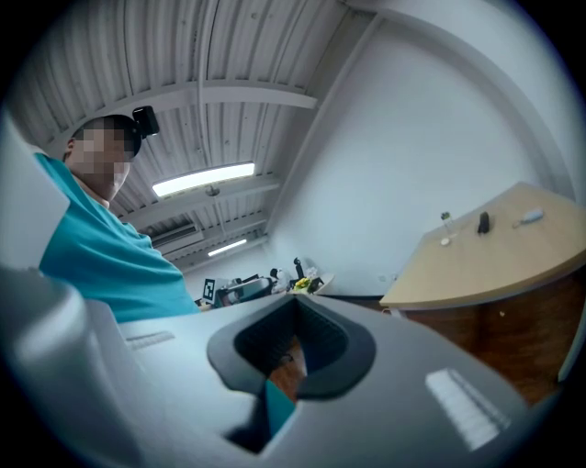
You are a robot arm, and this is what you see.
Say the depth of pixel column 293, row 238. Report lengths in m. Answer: Approximately 3.024 m.
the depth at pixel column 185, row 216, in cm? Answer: Approximately 225.7 cm.
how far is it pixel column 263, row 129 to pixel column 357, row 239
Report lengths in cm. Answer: Approximately 187.4 cm.
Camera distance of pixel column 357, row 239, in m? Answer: Approximately 1.647 m.
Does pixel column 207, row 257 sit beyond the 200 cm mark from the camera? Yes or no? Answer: Yes.
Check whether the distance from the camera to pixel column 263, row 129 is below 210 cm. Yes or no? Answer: Yes.
